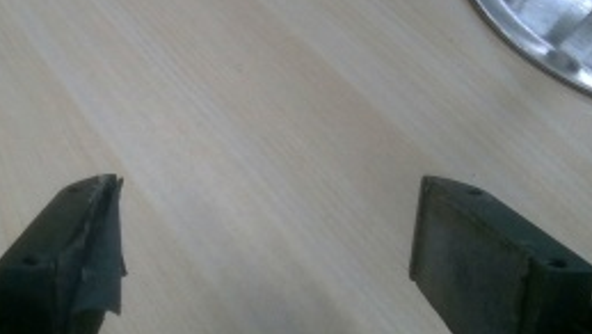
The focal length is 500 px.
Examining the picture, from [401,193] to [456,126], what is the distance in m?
0.034

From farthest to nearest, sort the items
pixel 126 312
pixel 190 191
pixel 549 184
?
1. pixel 549 184
2. pixel 190 191
3. pixel 126 312

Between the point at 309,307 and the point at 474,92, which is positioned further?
the point at 474,92

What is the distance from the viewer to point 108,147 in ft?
0.497

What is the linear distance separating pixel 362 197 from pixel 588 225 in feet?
0.226

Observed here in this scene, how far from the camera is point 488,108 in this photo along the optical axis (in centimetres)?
18.2

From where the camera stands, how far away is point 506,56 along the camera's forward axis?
19.5 centimetres

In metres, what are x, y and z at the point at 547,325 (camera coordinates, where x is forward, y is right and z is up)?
(0.074, 0.034, -0.022)

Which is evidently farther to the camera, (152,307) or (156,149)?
(156,149)

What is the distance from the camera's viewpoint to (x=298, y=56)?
0.181 metres

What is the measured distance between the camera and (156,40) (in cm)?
17.6

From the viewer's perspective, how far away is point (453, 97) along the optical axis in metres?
0.182

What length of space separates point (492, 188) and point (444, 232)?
7.9 centimetres

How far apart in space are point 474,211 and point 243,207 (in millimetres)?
76

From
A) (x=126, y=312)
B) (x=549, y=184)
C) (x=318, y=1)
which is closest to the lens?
(x=126, y=312)

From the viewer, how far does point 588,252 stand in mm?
160

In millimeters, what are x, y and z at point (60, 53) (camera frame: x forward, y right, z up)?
(166, -84, 40)

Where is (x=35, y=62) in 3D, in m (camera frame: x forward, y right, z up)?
(0.163, -0.091, 0.037)

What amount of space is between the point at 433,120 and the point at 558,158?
4.1 cm

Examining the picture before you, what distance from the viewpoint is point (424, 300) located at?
14.4 cm

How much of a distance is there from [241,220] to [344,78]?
66 mm

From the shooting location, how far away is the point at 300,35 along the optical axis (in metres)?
0.186
